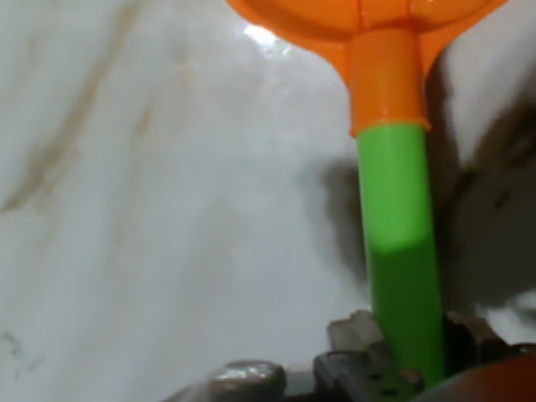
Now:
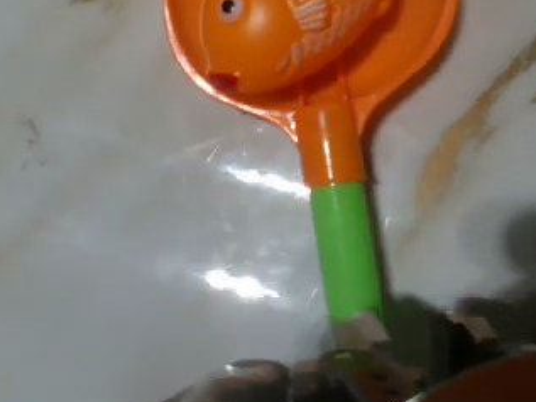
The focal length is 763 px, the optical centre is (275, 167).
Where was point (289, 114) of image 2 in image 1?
moved
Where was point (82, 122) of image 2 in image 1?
[55, 322]
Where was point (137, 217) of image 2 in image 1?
[138, 397]
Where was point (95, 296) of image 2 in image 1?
out of view
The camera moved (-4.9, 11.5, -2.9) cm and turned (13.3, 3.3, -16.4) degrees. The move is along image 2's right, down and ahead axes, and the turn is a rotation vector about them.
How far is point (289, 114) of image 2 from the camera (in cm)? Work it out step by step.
In image 1: it moved, so can't triangulate
Depth by eye ≈ 26.9 cm
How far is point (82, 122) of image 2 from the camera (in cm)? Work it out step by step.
In image 1: (55, 322)
Lens distortion: small
Corrected for the turn = (55, 322) rotated by (-13.3, -3.3, 16.4) degrees = (-75, 438)
Disparity in y = 438 - 122 = 316 px
Pixels from centre = 438 - 167 = 271 px
Depth = (focal length * move down - pixels from centre * move ahead) / disparity = (763 * 11.5 - 271 * (-2.9)) / 316 = (8774.5 - (-785.9)) / 316 = 9560.4 / 316 = 30.3 cm
